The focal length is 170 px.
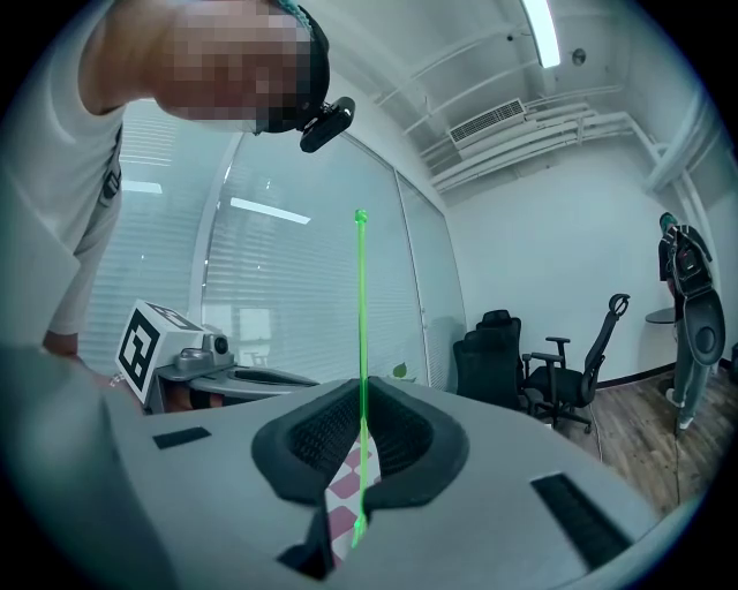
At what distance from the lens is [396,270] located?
38.29 inches

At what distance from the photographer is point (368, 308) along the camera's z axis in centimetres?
75.6

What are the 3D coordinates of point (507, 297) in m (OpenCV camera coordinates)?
(1.582, 0.116, 1.686)

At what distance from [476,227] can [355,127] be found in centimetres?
182.0

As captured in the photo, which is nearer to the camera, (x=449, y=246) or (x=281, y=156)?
(x=281, y=156)

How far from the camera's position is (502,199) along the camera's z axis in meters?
1.750

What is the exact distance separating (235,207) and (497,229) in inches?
96.85

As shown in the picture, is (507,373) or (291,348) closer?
(291,348)

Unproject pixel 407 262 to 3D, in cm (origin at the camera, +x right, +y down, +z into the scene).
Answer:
(23.9, -16.4, 108.5)

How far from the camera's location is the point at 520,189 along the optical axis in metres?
1.578

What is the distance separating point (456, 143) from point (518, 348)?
207.2 cm

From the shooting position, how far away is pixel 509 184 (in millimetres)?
1674

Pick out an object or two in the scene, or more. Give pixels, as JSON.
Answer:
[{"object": "shaft", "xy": [363, 323]}]

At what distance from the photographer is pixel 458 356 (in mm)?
1261

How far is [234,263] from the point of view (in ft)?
1.349

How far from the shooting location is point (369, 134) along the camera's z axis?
3.797ft

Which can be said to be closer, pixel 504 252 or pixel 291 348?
pixel 291 348

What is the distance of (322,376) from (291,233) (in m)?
0.502
